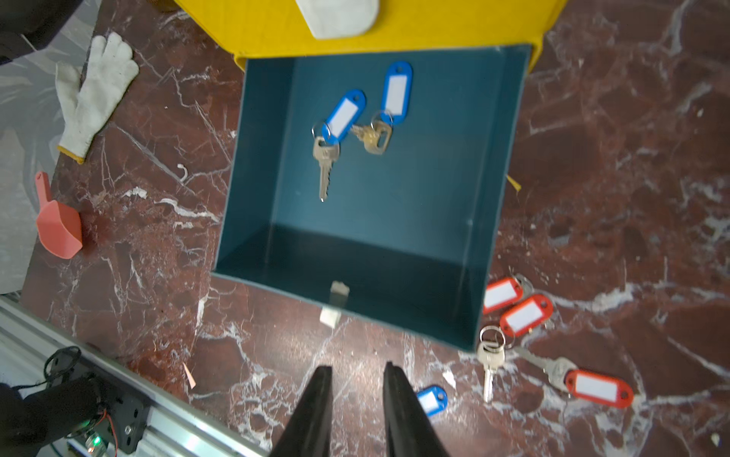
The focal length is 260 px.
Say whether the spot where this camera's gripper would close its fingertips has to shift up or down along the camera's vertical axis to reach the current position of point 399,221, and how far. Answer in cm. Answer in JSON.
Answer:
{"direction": "up", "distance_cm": 5.7}

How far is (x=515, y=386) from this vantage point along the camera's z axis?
9.54 inches

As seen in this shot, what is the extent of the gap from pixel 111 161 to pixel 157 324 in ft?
0.88

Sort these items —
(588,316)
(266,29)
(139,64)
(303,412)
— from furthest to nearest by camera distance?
(139,64) → (588,316) → (266,29) → (303,412)

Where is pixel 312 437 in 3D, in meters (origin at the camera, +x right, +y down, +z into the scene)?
(-0.011, 0.048, 0.064)

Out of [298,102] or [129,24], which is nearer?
[298,102]

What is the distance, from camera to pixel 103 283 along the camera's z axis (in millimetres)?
403

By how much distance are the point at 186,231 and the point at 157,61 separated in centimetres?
27.4

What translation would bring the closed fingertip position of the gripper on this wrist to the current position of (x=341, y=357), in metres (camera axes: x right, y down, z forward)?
(-0.018, 0.084, 0.195)

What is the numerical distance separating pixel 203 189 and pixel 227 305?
158 mm

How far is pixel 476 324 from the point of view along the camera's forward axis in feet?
0.48

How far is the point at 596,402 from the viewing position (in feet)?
0.74

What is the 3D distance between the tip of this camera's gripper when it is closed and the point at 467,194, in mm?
161

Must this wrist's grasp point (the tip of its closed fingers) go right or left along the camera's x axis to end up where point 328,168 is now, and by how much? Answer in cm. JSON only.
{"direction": "left", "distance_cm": 2.7}

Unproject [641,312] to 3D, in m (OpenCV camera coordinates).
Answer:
(0.249, 0.067, 0.223)

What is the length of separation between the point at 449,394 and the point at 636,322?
0.570 ft

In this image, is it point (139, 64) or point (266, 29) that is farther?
point (139, 64)

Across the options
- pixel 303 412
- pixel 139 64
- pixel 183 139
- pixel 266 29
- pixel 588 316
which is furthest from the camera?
pixel 139 64

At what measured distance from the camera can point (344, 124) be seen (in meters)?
0.23

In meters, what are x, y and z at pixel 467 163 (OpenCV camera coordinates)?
(0.090, -0.050, 0.206)

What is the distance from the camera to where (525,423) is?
23.7 cm

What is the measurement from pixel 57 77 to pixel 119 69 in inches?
5.06

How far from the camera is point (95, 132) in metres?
0.43

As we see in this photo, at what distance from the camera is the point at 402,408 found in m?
0.07

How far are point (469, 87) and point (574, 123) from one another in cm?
13.0

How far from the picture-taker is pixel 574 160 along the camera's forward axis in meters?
0.25

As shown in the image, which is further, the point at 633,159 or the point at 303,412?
the point at 633,159
